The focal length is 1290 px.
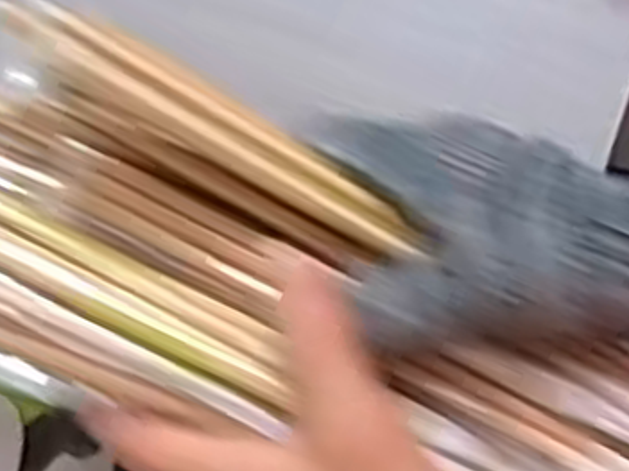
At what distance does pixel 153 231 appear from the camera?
390 millimetres

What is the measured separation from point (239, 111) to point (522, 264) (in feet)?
0.313

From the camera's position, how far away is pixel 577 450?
37.3 centimetres

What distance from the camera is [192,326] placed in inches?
14.91

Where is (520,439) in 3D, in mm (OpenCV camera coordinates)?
(61, 60, 374)

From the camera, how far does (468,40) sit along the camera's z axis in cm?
47.1

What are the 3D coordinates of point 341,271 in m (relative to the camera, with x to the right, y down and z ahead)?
(0.008, 0.011, 0.383)

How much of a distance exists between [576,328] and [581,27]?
0.474 feet

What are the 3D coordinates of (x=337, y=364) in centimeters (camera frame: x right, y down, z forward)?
(0.6, 3.5, 35.0)

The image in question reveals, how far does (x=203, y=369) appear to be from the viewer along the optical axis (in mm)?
371

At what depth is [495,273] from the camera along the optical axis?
0.353 m

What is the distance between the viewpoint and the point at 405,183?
1.236ft

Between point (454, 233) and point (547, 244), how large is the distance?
2.6 centimetres

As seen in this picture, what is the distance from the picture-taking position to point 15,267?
0.384 metres

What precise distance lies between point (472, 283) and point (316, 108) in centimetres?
14.1

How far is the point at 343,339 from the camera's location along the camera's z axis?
1.159 feet
